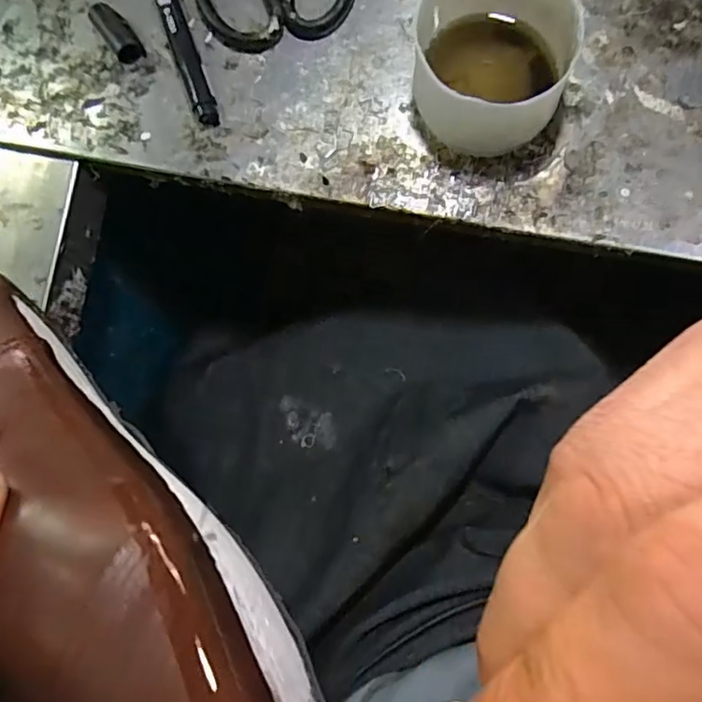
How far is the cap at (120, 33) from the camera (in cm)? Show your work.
Opposite edges: (95, 3), (138, 62)
Actual span ≈ 4.7 cm
Span in the image = √((138 − 95)² + (62 − 3)²) = 73 px
Focal length ≈ 570 px
Distance = focal length × actual span / span in the image = 570 × 4.7 / 73 = 36.7 cm
